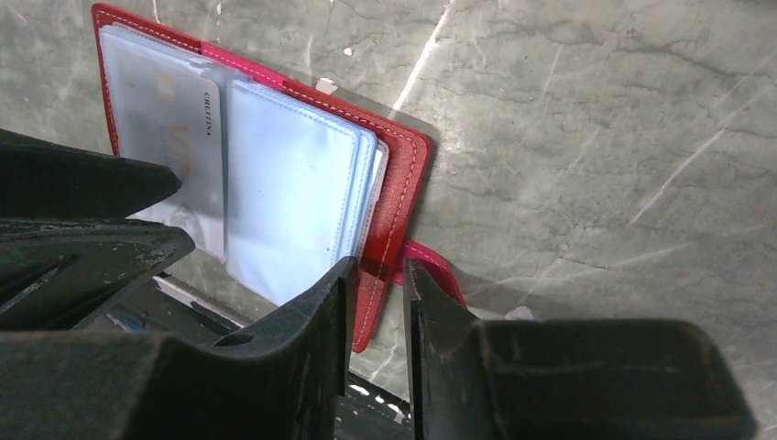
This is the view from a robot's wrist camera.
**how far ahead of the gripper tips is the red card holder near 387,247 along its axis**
0.006 meters

